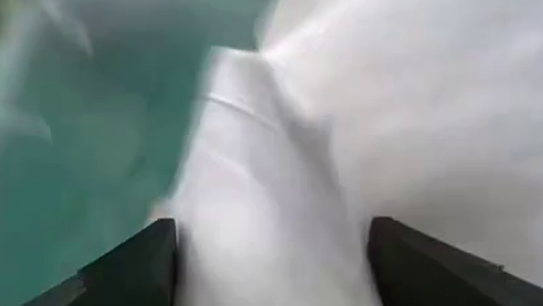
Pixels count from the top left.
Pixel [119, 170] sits 0.277 m from the camera.
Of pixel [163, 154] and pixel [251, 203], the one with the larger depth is pixel [163, 154].
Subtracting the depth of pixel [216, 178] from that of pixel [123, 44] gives 0.177 m.
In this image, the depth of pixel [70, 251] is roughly 0.274 m.
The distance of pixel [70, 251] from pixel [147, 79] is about 0.125 m.
